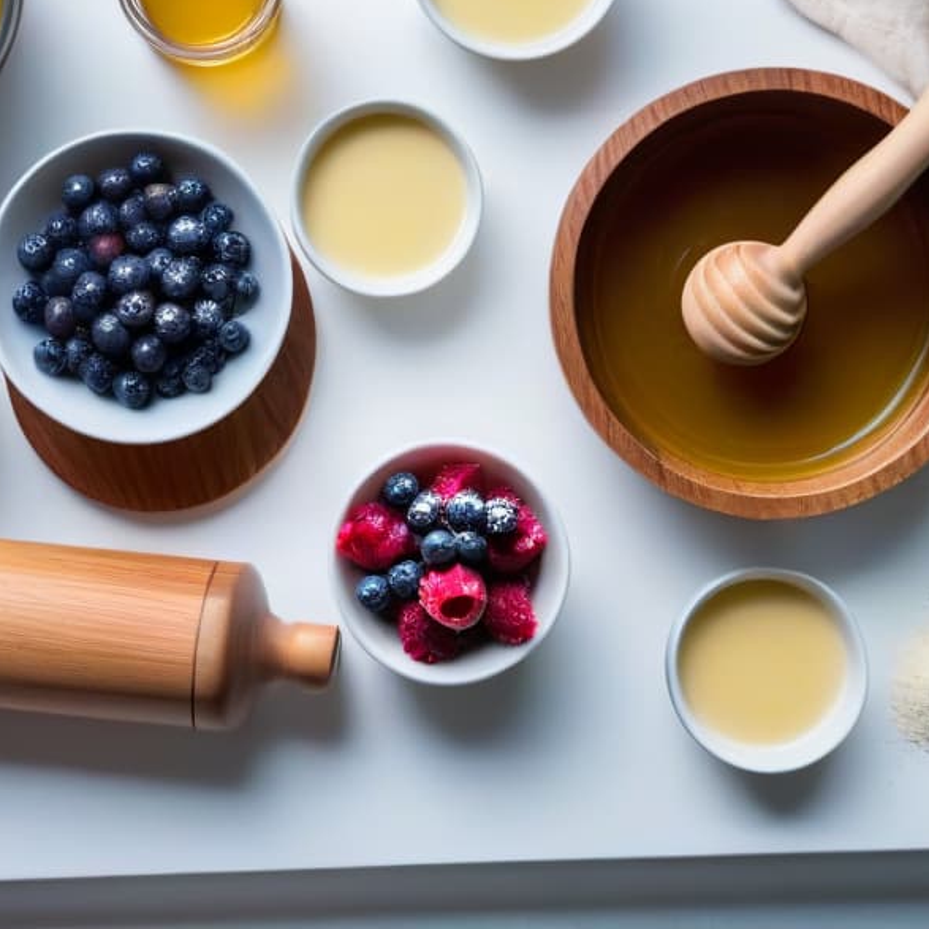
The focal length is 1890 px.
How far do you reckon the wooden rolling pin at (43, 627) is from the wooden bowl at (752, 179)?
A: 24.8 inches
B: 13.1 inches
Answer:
B
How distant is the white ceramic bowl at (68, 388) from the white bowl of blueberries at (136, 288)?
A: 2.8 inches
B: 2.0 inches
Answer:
B
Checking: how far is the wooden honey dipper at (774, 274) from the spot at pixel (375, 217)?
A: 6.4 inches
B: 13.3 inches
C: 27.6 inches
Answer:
A
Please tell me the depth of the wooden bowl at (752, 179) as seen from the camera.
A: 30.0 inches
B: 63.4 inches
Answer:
A
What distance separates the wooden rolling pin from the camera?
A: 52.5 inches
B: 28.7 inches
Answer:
B
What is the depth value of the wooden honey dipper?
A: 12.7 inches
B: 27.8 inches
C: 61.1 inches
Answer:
B
